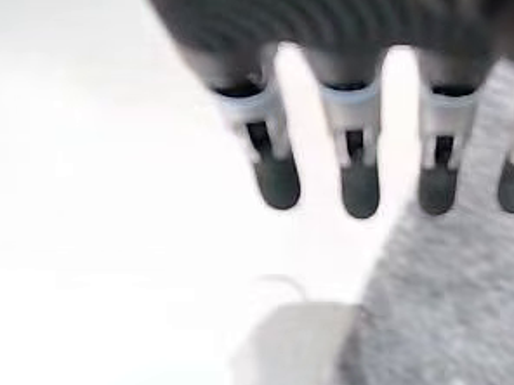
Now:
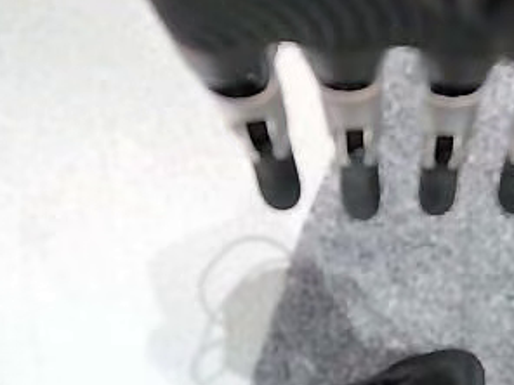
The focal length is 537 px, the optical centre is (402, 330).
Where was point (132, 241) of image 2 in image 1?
[214, 268]
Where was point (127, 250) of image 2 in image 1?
[208, 276]
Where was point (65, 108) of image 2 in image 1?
[164, 140]
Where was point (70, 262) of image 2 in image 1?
[154, 284]
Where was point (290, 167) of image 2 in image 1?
on the gripper
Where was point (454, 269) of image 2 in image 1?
out of view
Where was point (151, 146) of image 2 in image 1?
[241, 180]
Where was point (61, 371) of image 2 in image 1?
out of view
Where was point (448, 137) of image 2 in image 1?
on the gripper
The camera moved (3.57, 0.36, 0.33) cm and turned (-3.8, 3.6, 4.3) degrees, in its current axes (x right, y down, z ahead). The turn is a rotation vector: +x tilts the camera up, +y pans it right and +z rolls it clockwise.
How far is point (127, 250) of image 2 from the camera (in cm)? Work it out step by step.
Same point in image 1: (208, 276)
Lens distortion: small
Corrected for the turn = (208, 276) rotated by (3.8, -3.6, -4.3) degrees = (162, 254)
Shift in x = 162 - 127 = 35 px
Pixels from centre = 162 - 402 = -240 px
Depth = (focal length * move right - pixels from centre * move ahead) / shift = (537 * 3.57 - (-240) * 0.33) / 35 = (1917.09 - (-79.2)) / 35 = 1996.29 / 35 = 57.0 cm
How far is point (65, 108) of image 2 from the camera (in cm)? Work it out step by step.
Same point in image 1: (164, 140)
Lens distortion: small
Corrected for the turn = (164, 140) rotated by (3.8, -3.6, -4.3) degrees = (100, 113)
Shift in x = 100 - 65 = 35 px
Pixels from centre = 100 - 402 = -302 px
Depth = (focal length * move right - pixels from centre * move ahead) / shift = (537 * 3.57 - (-302) * 0.33) / 35 = (1917.09 - (-99.66)) / 35 = 2016.75 / 35 = 57.6 cm
